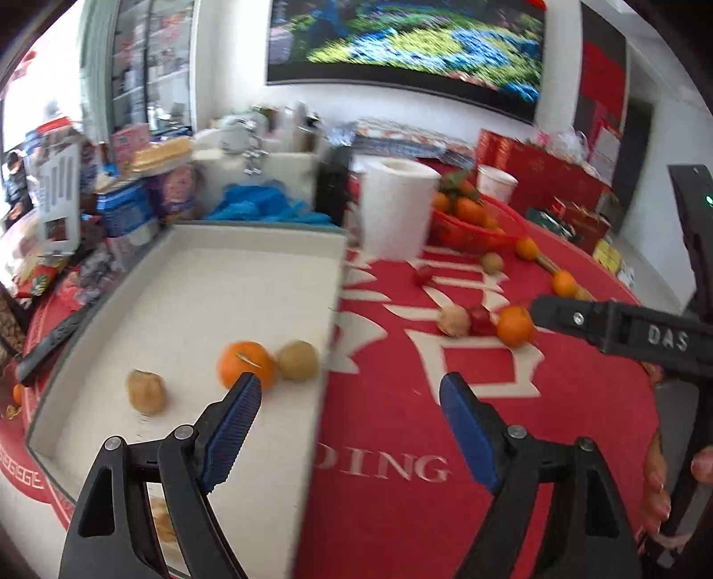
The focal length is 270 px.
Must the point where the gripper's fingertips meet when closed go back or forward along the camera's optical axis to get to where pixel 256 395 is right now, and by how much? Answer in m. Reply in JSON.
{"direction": "back", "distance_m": 0.027}

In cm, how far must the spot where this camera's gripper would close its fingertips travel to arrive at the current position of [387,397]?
5.6

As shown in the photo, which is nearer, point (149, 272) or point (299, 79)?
point (149, 272)

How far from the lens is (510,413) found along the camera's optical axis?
0.536ft

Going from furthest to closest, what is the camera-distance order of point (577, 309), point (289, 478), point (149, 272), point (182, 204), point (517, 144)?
point (517, 144)
point (182, 204)
point (149, 272)
point (289, 478)
point (577, 309)

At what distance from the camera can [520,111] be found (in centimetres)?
123.8

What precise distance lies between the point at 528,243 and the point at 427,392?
0.912ft

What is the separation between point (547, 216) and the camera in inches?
42.92

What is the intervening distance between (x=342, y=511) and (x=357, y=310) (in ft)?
0.516

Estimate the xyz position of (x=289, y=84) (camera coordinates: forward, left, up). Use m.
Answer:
(1.335, 0.394, 1.442)

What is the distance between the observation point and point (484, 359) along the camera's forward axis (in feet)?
0.657

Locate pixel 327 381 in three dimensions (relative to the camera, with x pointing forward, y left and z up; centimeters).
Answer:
(17.9, 1.5, -5.2)

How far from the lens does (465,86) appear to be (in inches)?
47.84

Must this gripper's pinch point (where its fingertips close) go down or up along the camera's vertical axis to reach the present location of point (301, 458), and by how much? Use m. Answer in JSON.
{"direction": "down", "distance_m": 0.053}

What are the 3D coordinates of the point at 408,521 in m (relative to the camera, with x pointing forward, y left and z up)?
(0.112, -0.032, -0.119)

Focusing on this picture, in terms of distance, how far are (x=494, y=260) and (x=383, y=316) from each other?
0.156 meters

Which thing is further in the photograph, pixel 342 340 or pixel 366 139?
pixel 366 139

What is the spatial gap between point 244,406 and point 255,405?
12 millimetres

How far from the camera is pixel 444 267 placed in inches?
11.56

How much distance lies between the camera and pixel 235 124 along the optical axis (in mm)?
236

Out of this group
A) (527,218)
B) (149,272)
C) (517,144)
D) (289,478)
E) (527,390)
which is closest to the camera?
(289,478)

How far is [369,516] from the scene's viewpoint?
0.376ft

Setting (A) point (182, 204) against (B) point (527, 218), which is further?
(B) point (527, 218)

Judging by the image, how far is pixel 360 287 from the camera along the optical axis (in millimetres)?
256

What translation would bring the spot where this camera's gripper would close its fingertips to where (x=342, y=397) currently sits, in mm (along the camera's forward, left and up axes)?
(41, 5, -26)

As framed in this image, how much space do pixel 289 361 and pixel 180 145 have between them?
259 millimetres

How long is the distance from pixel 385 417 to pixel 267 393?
0.252ft
